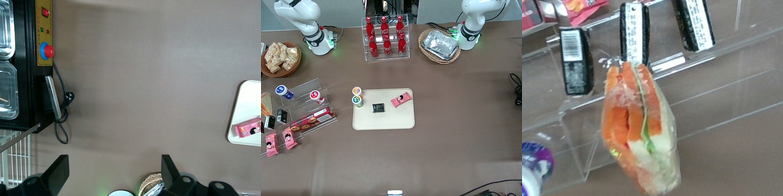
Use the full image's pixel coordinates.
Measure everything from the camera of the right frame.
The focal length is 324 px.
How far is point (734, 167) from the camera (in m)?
0.514
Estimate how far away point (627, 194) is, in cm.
52.8
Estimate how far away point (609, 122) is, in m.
0.266
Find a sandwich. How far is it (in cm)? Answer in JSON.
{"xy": [641, 131], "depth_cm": 25.3}
